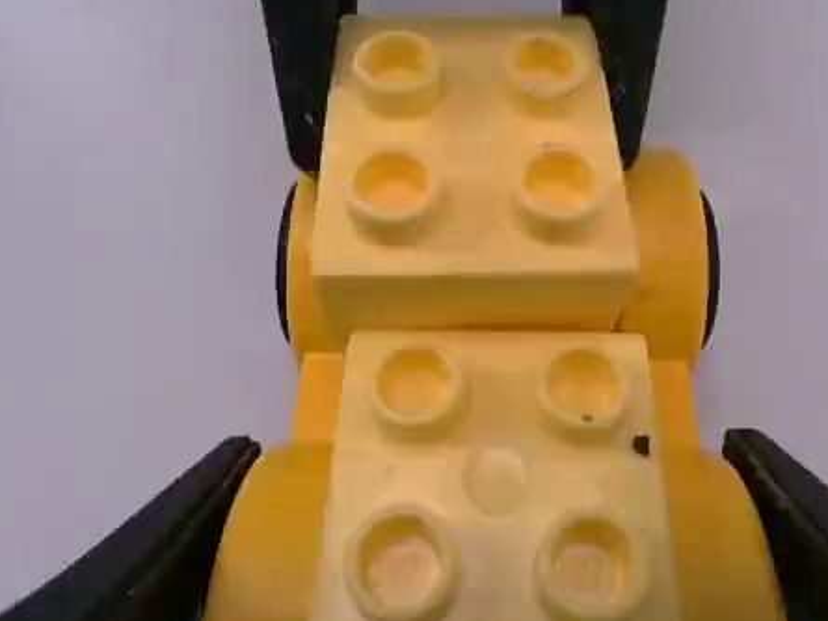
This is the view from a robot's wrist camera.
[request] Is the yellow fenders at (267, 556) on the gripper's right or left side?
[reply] left
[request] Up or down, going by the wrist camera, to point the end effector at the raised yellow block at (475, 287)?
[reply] up
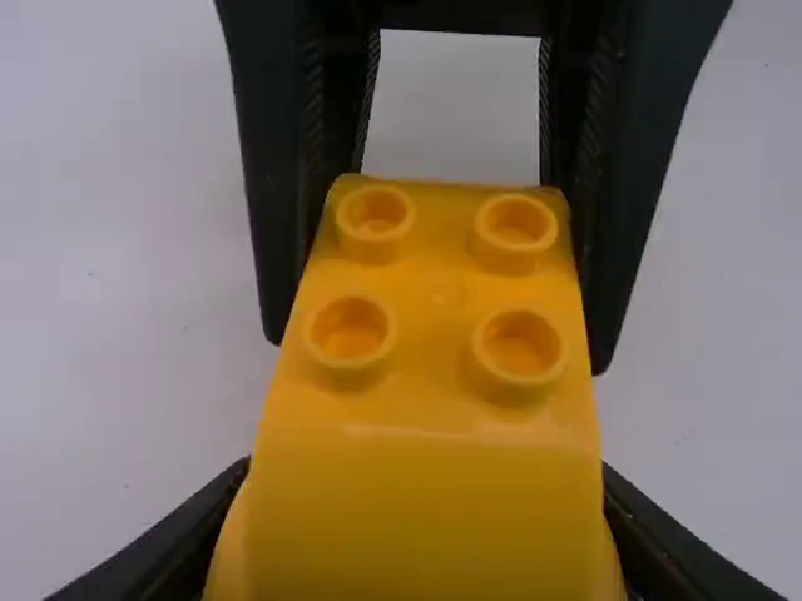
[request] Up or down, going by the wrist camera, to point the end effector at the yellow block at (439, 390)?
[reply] up
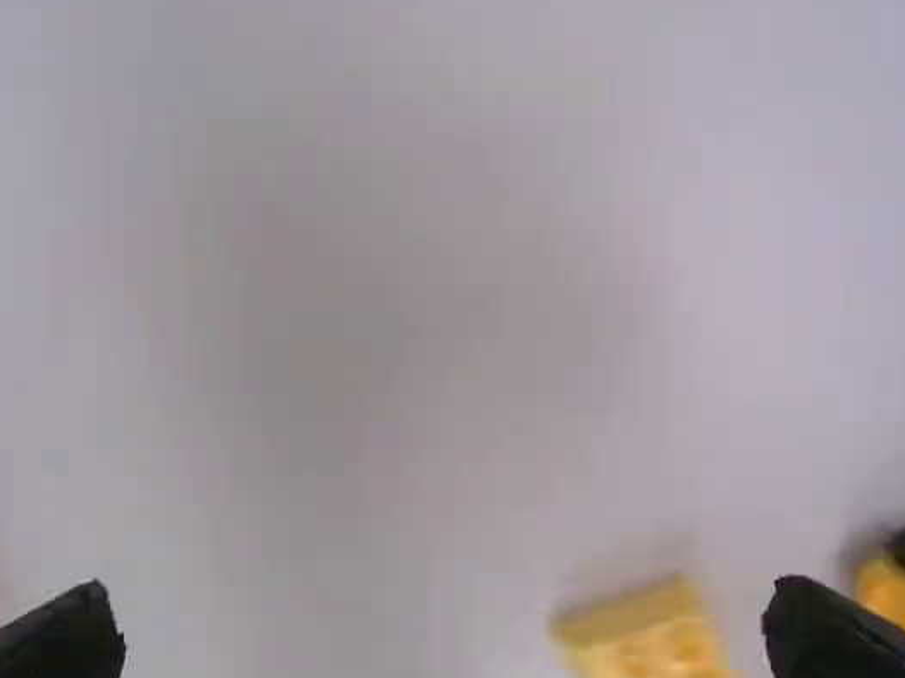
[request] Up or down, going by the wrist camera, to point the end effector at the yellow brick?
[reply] down
